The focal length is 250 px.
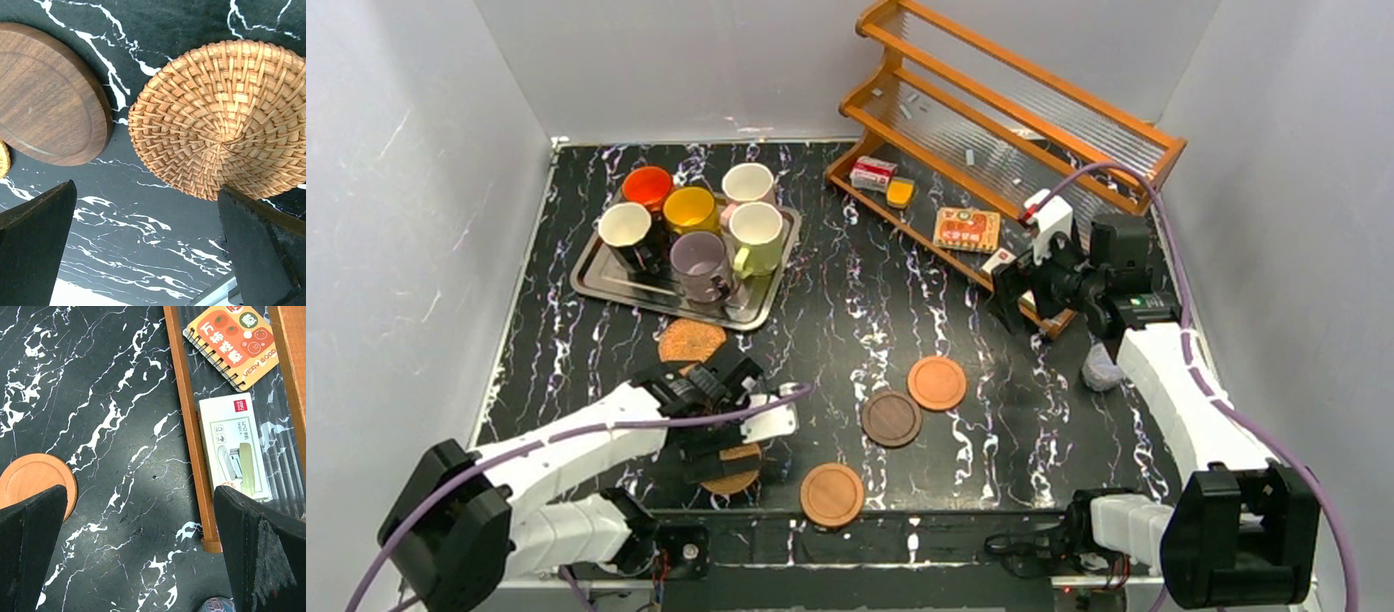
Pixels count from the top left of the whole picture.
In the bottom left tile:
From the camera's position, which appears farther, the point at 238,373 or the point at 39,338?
the point at 39,338

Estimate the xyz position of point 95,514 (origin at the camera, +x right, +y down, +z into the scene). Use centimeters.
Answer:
(-6.6, 6.4, 28.6)

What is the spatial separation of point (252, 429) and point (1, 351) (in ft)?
1.01

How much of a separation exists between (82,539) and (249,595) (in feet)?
0.73

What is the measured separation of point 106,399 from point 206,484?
0.501ft

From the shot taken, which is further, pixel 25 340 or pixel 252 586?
pixel 25 340

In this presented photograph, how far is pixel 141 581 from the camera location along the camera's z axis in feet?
0.92

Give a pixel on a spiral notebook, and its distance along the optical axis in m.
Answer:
[232, 341], 0.291 m

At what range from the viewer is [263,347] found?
0.942ft

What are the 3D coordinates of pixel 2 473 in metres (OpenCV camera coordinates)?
(-0.175, 0.017, 0.289)

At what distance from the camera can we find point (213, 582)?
0.919 feet

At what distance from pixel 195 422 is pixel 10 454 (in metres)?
0.22

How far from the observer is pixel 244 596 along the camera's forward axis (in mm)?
103

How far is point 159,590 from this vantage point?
278 mm

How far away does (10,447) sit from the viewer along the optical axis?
0.961 feet

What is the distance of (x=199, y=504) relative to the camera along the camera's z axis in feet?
0.86

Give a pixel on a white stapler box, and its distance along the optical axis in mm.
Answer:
(232, 449), 255 mm

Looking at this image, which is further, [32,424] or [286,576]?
[32,424]

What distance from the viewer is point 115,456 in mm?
294
